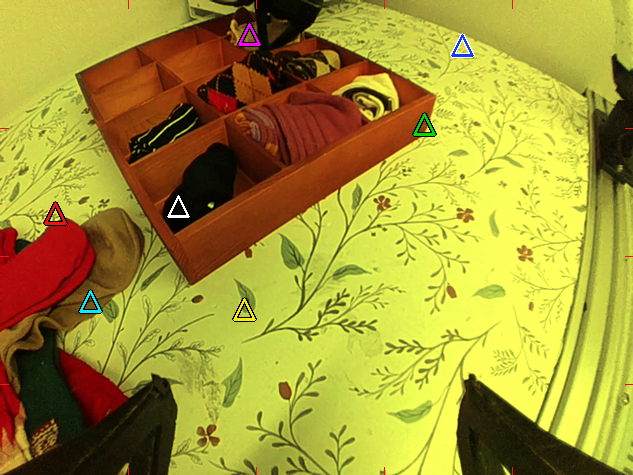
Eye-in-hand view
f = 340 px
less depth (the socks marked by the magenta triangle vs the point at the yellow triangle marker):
the point at the yellow triangle marker
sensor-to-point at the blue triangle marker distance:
51.1 centimetres
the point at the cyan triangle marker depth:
20.2 centimetres
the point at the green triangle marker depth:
31.1 centimetres
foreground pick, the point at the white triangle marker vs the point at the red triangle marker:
the point at the white triangle marker
